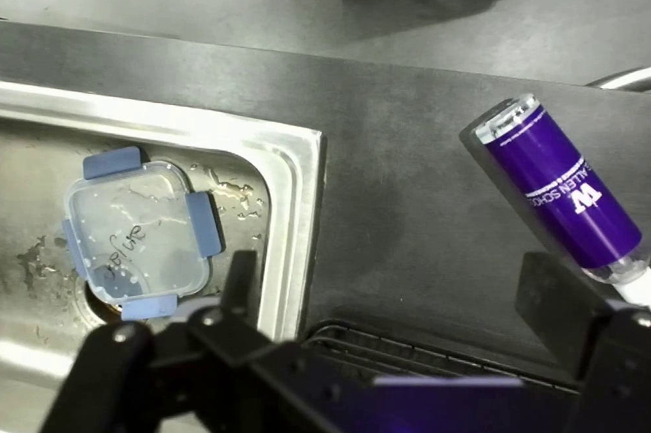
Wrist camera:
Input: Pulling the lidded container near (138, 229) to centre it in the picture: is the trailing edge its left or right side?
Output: left
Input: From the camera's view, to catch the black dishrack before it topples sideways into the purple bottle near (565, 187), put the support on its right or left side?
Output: right
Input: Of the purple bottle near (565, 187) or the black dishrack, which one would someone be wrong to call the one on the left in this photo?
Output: the purple bottle
